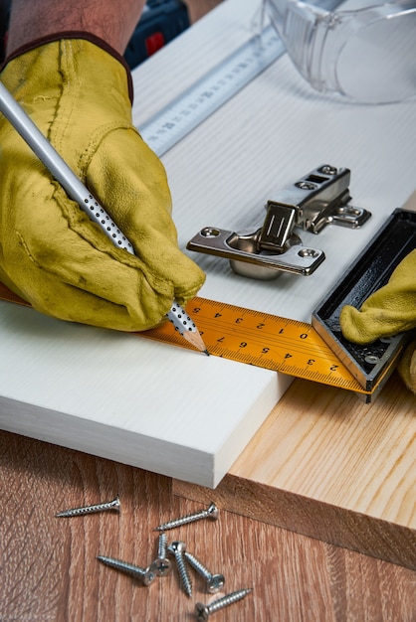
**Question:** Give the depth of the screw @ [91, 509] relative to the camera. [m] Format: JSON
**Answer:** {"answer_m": 0.592}

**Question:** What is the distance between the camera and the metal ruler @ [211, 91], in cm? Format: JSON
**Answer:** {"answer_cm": 88.2}

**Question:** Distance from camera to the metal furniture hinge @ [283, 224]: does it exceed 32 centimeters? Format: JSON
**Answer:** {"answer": true}

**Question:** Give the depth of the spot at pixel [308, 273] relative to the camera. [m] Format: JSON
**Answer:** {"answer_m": 0.652}

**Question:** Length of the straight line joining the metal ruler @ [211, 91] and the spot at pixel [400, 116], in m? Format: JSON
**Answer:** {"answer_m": 0.121}

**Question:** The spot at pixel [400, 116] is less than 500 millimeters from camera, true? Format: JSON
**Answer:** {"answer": false}

